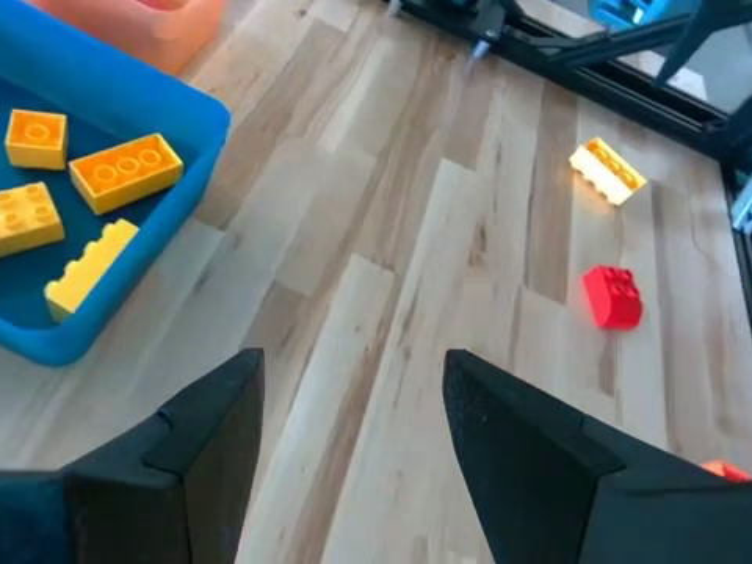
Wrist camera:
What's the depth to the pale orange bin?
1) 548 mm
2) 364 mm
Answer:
2
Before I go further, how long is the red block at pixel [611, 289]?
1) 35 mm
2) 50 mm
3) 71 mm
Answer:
2
